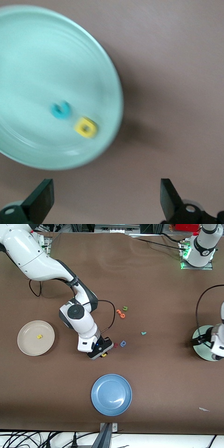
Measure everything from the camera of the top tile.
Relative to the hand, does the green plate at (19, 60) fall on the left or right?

My answer: left.

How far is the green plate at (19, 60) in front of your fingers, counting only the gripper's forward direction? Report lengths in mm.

68 mm forward.

